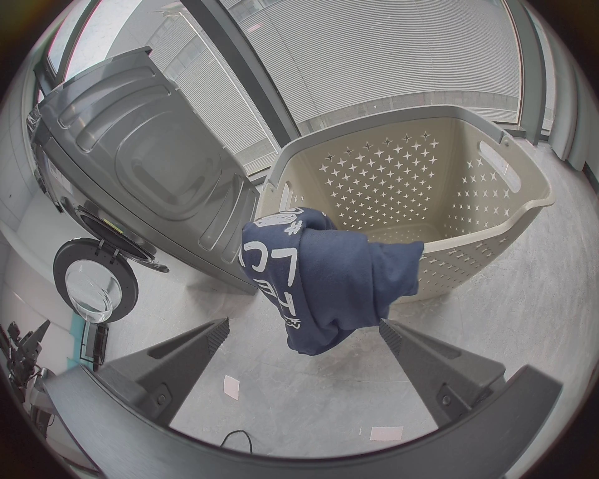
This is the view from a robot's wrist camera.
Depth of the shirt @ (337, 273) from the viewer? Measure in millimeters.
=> 126 millimeters
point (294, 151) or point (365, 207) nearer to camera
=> point (294, 151)
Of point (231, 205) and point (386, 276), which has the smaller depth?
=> point (386, 276)
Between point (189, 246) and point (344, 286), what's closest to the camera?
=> point (344, 286)
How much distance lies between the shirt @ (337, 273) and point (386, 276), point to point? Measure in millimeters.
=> 41 millimeters
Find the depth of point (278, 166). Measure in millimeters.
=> 269 millimeters
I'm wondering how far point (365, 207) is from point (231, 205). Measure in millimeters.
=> 404 millimeters
